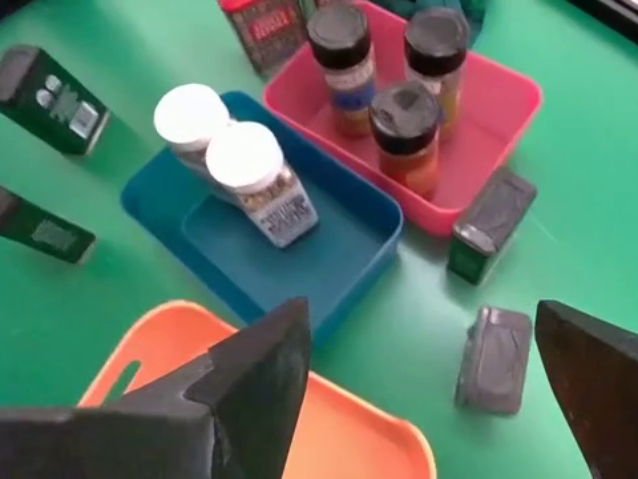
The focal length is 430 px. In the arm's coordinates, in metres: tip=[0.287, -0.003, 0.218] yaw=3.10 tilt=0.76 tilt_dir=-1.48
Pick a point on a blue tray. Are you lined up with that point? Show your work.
Blue tray: pixel (331, 265)
Going straight down, the gripper lands at: (435, 382)
Error right in the picture ≈ -0.080 m
Error up in the picture ≈ 0.091 m
Picture right, in the arm's axes = (cos(yaw), sin(yaw)) = (cos(3.10), sin(3.10)) = (-0.999, 0.042)
Picture up, in the arm's axes = (-sin(yaw), cos(yaw)) = (-0.042, -0.999)
Move = error right × picture right + error up × picture up = -0.080 × (-0.999, 0.042) + 0.091 × (-0.042, -0.999) = (0.076, -0.094) m
Goal = tip + move = (0.287, -0.003) + (0.076, -0.094) = (0.363, -0.097) m
Distance to move = √(0.076² + (-0.094)²) = 0.121 m
Lined up (within 0.02 m)? 0.121 ≥ 0.02, so no
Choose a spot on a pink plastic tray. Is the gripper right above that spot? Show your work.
Pink plastic tray: pixel (503, 95)
Going straight down, the gripper lands at: (435, 382)
Error right in the picture ≈ 0.062 m
Error up in the picture ≈ 0.212 m
Picture right, in the arm's axes = (cos(yaw), sin(yaw)) = (cos(3.10), sin(3.10)) = (-0.999, 0.042)
Picture up, in the arm's axes = (-sin(yaw), cos(yaw)) = (-0.042, -0.999)
Move = error right × picture right + error up × picture up = 0.062 × (-0.999, 0.042) + 0.212 × (-0.042, -0.999) = (-0.071, -0.209) m
Goal = tip + move = (0.287, -0.003) + (-0.071, -0.209) = (0.216, -0.212) m
Distance to move = √((-0.071)² + (-0.209)²) = 0.221 m
Lined up (within 0.02 m)? 0.221 ≥ 0.02, so no
